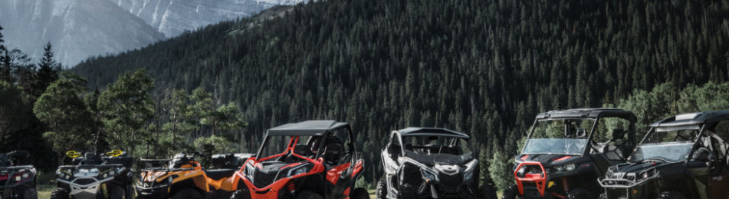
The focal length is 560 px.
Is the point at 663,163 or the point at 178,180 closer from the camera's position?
the point at 663,163

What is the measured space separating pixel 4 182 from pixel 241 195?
510 centimetres

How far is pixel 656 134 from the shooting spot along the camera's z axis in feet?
49.1

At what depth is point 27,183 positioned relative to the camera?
13.0 m

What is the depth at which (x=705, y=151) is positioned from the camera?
12011mm

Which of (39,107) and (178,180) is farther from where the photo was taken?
(39,107)

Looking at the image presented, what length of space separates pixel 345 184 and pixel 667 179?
7.58 meters

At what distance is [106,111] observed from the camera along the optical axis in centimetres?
5260

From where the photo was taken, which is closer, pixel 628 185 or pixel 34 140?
pixel 628 185

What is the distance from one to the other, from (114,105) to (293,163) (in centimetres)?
4433

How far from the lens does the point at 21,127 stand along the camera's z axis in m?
61.7

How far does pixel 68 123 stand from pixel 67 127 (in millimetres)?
532

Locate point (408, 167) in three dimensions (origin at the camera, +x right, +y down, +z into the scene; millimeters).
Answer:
(1144, 1723, 14175)

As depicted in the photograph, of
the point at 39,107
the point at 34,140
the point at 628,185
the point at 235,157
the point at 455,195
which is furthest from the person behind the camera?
the point at 34,140

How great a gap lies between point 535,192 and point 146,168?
10693mm

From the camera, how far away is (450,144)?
16.6 meters

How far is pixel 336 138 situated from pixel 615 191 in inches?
289

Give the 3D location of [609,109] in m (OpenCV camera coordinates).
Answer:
(6.61, 0.27, 14.66)

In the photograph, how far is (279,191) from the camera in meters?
12.5

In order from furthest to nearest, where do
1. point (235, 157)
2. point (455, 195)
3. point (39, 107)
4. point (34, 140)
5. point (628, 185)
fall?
point (34, 140) → point (39, 107) → point (235, 157) → point (455, 195) → point (628, 185)

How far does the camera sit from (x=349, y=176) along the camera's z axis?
14.9 m

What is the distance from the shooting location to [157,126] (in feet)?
183

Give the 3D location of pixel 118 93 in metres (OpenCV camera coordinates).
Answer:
(-21.89, -0.53, 51.25)
